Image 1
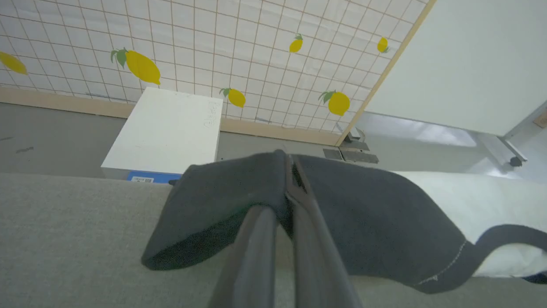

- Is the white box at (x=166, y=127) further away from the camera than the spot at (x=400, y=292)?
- yes
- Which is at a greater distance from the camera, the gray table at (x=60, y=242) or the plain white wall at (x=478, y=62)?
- the plain white wall
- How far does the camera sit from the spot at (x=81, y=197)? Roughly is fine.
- around 19 cm
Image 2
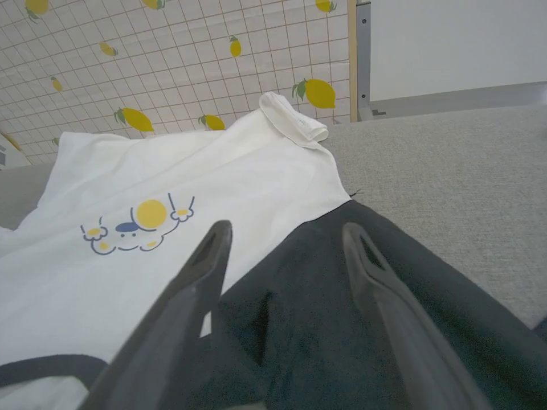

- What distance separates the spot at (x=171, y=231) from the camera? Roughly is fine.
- around 23 cm
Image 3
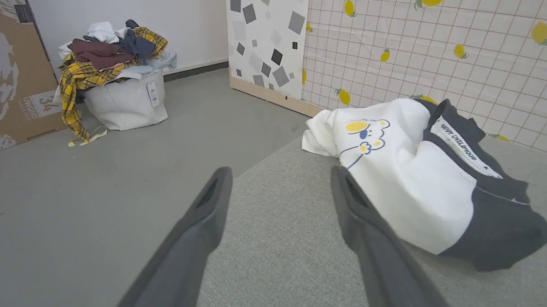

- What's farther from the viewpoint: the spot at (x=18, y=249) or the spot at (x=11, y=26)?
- the spot at (x=11, y=26)
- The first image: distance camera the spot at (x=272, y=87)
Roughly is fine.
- around 64 cm
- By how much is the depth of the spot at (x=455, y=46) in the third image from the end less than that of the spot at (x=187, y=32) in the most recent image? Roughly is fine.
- 90 cm
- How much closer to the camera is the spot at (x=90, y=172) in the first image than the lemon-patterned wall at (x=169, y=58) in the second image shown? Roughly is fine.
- 19 cm
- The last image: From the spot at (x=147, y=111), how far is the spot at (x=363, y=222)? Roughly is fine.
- around 126 cm
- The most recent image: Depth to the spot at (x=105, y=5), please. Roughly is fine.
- around 128 cm
